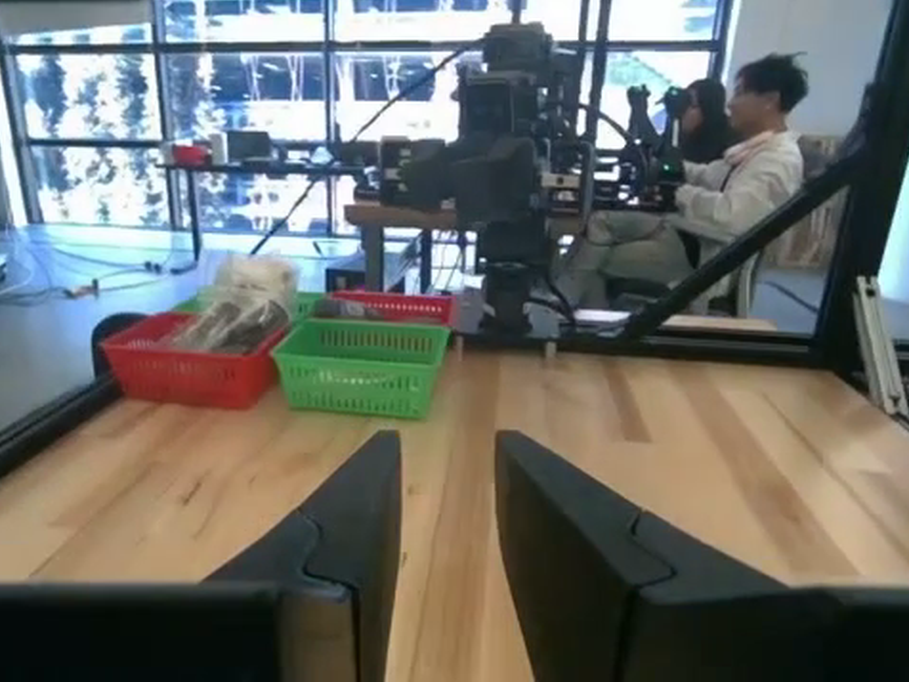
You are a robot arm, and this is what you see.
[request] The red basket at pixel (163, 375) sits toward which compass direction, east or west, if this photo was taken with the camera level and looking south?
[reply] east
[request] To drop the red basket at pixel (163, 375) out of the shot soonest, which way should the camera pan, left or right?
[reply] right
